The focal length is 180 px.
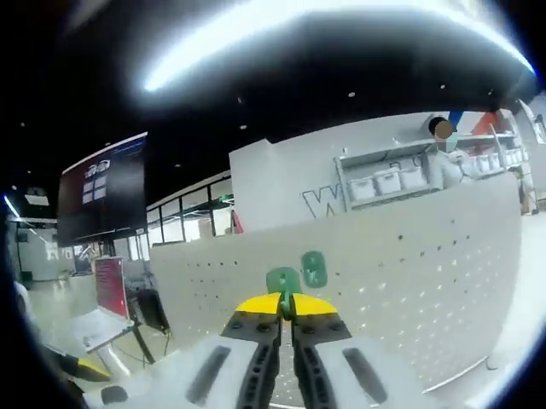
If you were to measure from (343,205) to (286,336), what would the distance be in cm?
250.9

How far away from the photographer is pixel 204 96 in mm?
1680

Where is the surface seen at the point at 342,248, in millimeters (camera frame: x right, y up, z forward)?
(64, -42, 186)

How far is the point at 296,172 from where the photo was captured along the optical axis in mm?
2790

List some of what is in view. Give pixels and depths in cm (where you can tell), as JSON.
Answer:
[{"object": "white pegboard", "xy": [409, 256], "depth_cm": 16.1}, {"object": "green hook assembly", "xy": [282, 282]}]

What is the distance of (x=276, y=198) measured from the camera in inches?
108.63

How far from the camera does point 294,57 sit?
4.386 feet

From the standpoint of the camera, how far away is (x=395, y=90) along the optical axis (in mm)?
1770

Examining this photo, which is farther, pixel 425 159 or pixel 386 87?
pixel 425 159

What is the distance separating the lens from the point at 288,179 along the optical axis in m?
2.821

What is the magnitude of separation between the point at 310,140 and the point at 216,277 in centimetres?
282.0

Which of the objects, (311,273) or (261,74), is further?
(261,74)

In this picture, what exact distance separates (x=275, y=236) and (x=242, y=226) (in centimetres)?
273.2

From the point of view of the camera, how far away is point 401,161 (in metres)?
2.233

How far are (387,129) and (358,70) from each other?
1.175 metres

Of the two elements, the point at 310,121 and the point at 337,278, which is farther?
the point at 310,121

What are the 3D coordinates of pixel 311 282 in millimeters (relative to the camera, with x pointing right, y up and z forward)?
(32, -84, 195)

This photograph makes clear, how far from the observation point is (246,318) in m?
0.070
